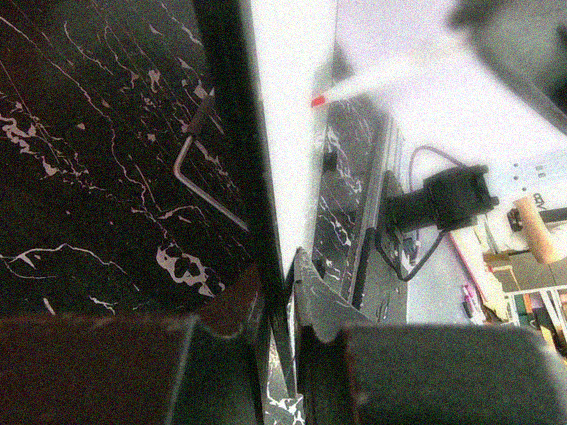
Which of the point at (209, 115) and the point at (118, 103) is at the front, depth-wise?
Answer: point at (118, 103)
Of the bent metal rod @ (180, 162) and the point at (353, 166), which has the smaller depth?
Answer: bent metal rod @ (180, 162)
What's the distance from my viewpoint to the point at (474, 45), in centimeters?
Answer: 14.3
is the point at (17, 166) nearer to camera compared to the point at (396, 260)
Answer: yes
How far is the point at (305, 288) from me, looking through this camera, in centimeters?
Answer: 10.6
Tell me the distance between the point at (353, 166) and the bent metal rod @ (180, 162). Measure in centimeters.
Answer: 33.2
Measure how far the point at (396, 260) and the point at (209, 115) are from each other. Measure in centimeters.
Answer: 36.2
